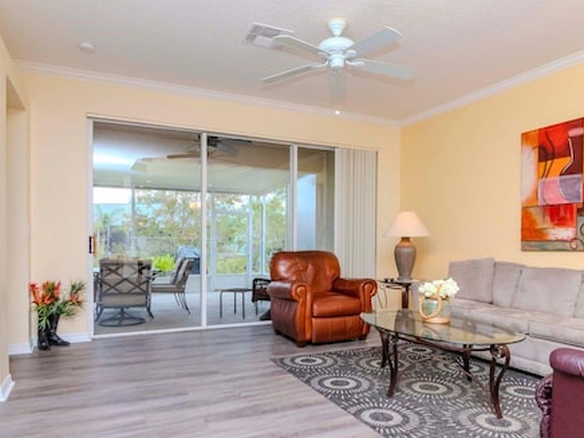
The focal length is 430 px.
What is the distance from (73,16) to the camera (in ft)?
11.3

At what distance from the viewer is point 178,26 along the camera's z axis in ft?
11.7

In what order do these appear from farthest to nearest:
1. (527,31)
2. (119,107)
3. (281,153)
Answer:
(281,153) → (119,107) → (527,31)

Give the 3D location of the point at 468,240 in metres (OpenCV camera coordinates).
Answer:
(2.10, 0.26, 5.09)

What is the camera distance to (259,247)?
5.65m

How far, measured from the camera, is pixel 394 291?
610cm

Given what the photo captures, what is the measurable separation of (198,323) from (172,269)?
742 millimetres

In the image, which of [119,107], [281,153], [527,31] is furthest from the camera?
[281,153]

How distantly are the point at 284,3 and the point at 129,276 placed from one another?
3364 mm

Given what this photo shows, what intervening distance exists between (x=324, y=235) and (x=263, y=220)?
0.91 metres

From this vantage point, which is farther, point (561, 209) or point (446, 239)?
point (446, 239)

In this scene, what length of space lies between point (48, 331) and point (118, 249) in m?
1.09

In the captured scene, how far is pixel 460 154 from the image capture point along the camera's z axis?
525cm

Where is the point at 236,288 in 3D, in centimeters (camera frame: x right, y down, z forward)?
(-72, 91, 553)

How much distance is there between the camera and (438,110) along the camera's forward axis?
5588mm

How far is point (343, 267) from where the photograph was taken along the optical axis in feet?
19.6

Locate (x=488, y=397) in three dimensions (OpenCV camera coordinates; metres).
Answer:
(1.36, 1.24, 2.90)

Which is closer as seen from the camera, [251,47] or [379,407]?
[379,407]

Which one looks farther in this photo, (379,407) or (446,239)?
(446,239)

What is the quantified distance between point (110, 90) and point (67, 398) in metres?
3.23

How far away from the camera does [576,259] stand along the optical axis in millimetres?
3910

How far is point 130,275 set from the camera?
4953 millimetres

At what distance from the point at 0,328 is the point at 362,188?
14.7ft
